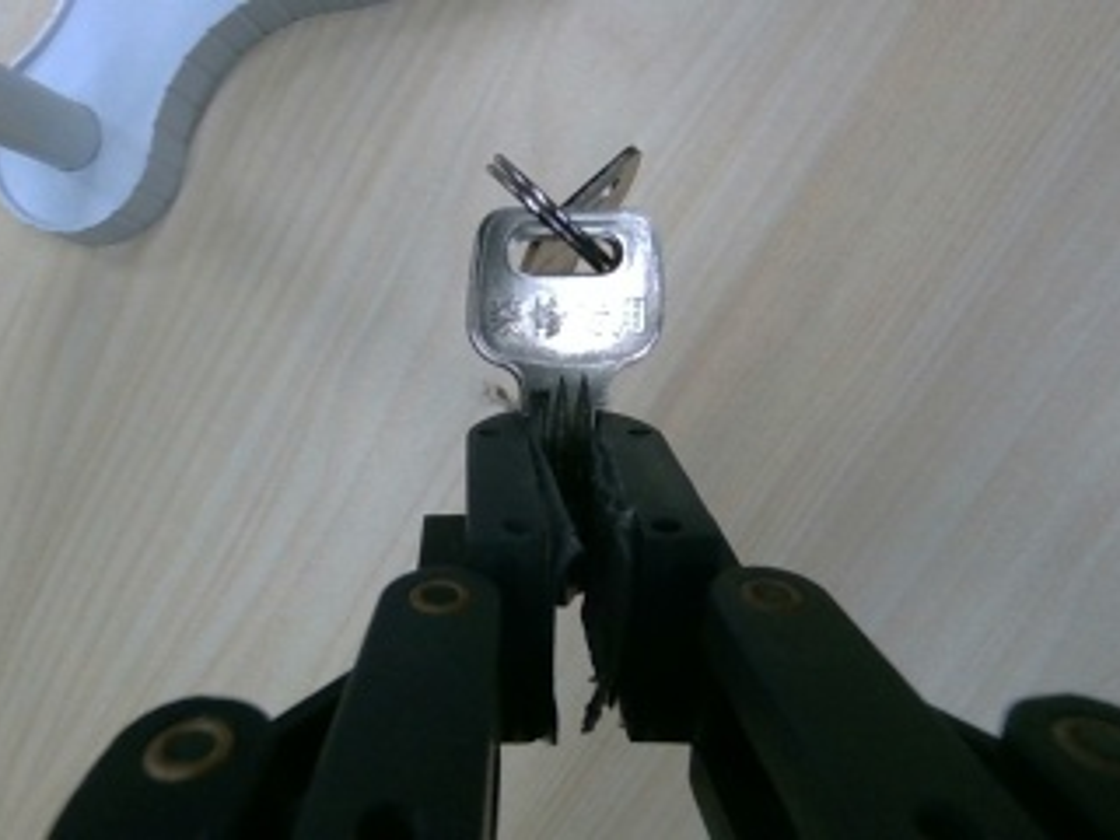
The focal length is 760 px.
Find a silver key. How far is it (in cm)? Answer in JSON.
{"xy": [561, 327], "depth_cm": 11.5}
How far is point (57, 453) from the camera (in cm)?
24.2
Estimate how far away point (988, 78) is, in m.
0.191
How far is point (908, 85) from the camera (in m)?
0.194
